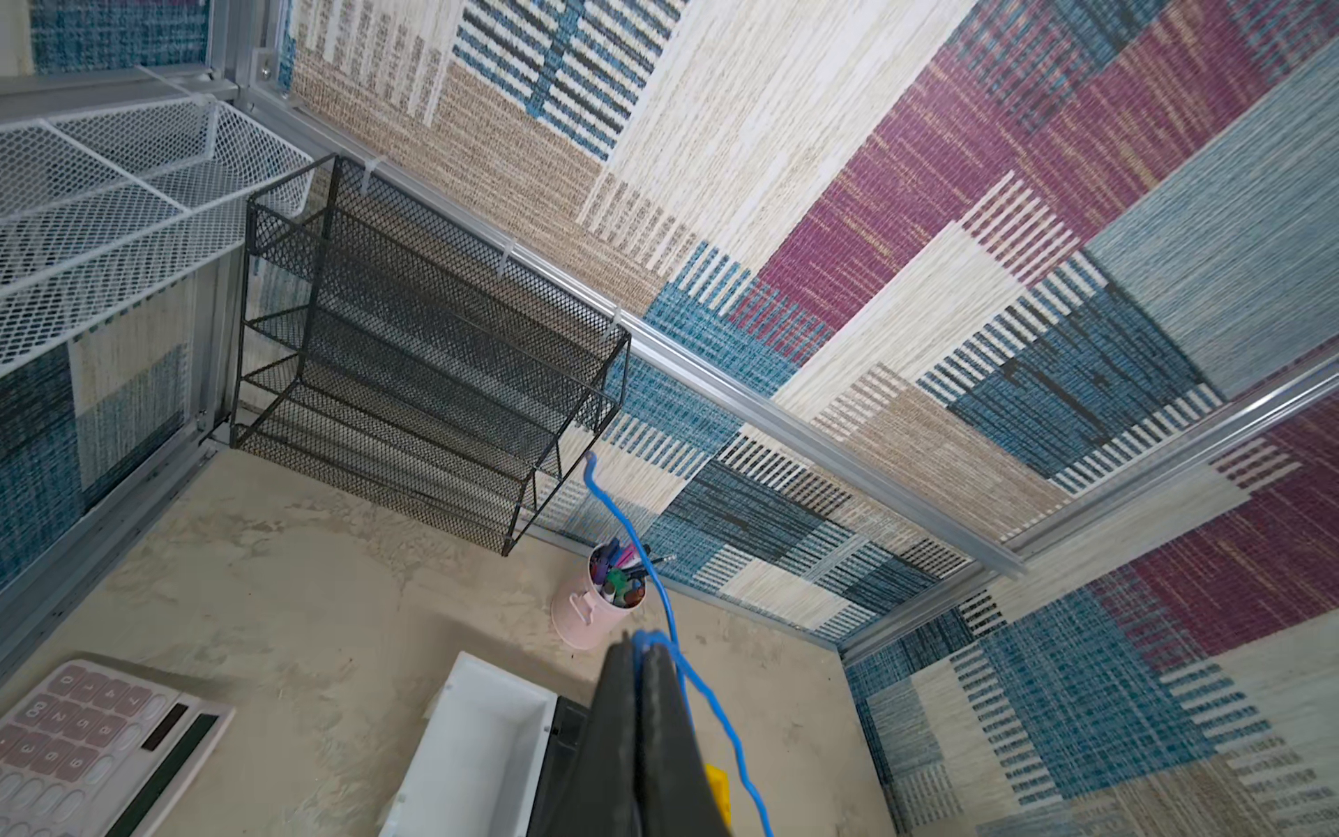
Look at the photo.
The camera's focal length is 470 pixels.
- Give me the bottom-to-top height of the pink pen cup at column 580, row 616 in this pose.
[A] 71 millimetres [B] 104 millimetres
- [B]
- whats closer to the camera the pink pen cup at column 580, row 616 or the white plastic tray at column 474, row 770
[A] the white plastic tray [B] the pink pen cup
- [A]
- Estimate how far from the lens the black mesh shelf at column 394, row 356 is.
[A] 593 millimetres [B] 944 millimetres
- [A]
